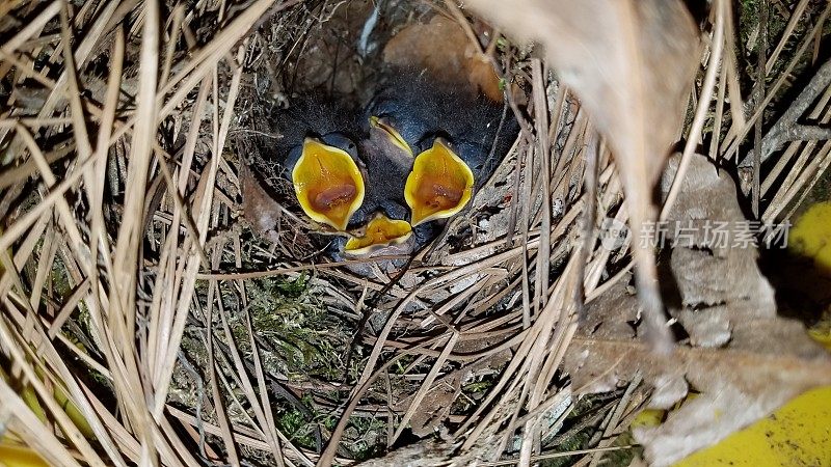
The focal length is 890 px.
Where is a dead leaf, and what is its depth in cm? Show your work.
Position in the image: (444, 55)
Edges: (396, 34), (499, 80)
Apparent span = sqrt((499 - 396)**2 + (80 - 34)**2) = 113 px
True span ~ 1.9 cm
Distance = focal length * true span / apparent span = 890 * 1.9 / 113 = 15.0 cm
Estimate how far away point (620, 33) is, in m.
0.093
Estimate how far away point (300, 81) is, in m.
0.149
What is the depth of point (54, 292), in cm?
11.8
